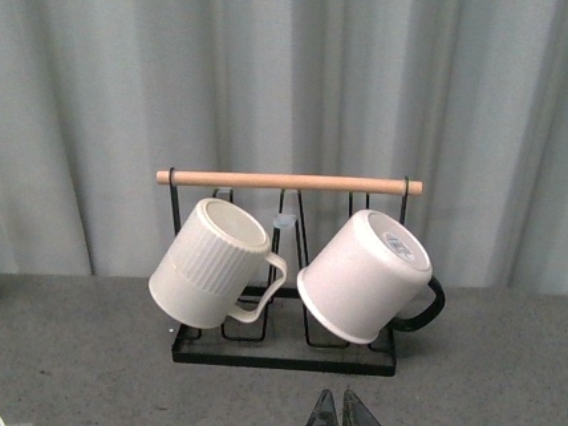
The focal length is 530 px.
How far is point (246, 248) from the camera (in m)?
0.454
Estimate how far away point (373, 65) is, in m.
0.560
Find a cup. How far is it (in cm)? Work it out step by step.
Location: (198, 282)
Edge pixels: (186, 324), (256, 220)
Span in the image = sqrt((256 - 186)^2 + (324 - 220)^2) = 125 px
True span ≈ 11.7 cm
Distance from the camera = focal length * true span / span in the image = 530 * 11.7 / 125 = 49.6 cm
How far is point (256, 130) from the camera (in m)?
0.595
